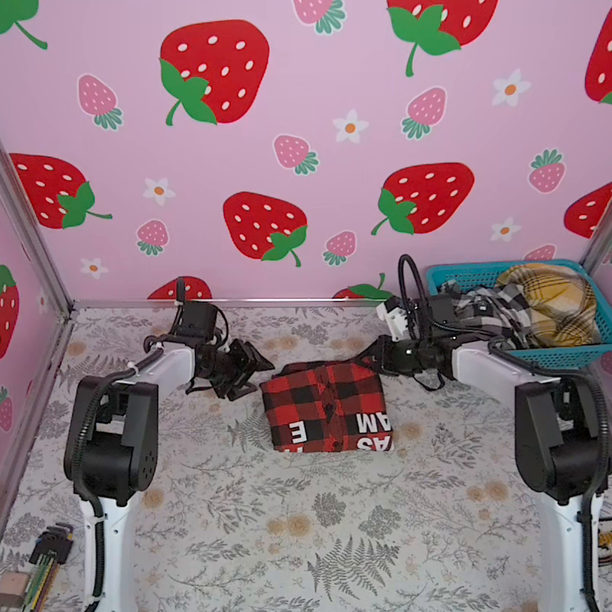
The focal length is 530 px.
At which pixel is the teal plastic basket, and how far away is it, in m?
(578, 356), 1.064 m
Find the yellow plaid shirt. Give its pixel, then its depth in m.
(563, 305), 1.086 m
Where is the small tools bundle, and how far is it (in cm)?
(52, 550), 85.3 cm
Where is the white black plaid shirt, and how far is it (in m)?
(502, 309), 1.099 m
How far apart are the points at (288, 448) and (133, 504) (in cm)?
36.6
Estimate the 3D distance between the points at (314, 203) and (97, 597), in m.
0.796
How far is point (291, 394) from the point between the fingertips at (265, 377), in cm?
8.2
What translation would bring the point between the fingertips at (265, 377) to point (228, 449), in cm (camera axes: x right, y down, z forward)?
-6.8, 13.4, -4.6
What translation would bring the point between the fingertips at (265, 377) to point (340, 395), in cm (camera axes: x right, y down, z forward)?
14.4, 3.1, -5.7
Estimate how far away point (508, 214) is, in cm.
110.1
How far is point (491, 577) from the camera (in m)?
0.850
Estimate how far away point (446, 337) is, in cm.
84.8
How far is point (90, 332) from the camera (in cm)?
118.9
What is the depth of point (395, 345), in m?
0.955
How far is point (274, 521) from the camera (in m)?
0.908
